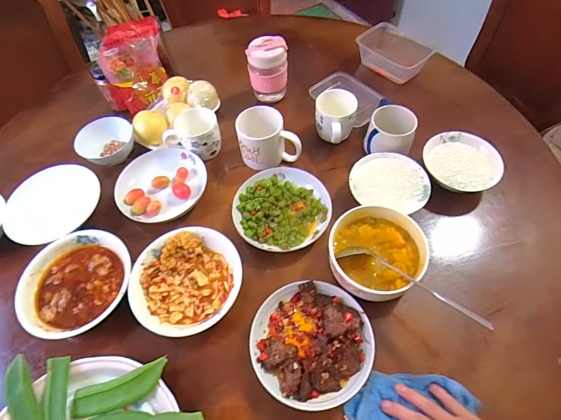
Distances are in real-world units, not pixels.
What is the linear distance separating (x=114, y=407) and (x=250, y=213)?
35.6 centimetres

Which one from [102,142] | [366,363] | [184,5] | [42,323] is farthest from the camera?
[184,5]

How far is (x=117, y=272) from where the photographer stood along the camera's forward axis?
1.920 ft

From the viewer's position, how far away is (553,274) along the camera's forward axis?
1.923ft

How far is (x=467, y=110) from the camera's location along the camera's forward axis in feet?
2.643

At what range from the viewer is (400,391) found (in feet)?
1.595

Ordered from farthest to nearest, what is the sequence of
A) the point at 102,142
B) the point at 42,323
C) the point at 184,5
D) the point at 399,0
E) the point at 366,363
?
the point at 399,0
the point at 184,5
the point at 102,142
the point at 42,323
the point at 366,363

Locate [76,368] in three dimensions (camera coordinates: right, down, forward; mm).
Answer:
(-301, 235, 510)

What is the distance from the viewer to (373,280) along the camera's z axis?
54.3 cm

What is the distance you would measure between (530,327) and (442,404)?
0.209 meters

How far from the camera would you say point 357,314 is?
1.729 ft

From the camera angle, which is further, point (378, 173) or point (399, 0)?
point (399, 0)

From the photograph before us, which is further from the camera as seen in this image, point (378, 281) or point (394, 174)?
point (394, 174)

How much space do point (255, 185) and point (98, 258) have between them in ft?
1.007

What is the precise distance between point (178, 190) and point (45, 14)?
795 millimetres

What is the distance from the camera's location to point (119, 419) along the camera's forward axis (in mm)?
476

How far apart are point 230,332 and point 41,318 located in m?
0.301

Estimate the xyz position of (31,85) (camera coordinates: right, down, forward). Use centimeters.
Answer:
(-70.5, -35.3, 98.0)

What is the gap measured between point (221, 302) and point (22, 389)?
296mm

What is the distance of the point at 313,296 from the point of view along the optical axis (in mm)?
548

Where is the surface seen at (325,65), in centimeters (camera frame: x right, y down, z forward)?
(12.3, -39.2, 94.1)

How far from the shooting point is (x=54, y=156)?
31.00 inches
